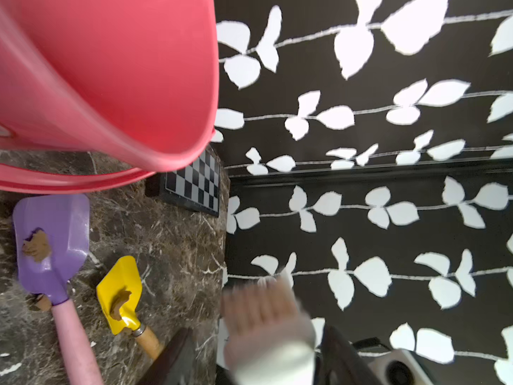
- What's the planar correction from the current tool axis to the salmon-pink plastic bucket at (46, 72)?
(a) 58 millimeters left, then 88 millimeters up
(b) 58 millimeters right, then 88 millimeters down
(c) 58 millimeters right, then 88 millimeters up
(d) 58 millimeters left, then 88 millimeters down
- a
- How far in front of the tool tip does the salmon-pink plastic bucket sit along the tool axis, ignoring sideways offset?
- 13 millimeters.
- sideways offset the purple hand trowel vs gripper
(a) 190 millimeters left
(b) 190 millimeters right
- a
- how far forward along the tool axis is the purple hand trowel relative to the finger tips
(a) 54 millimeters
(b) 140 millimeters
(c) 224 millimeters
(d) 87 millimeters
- b
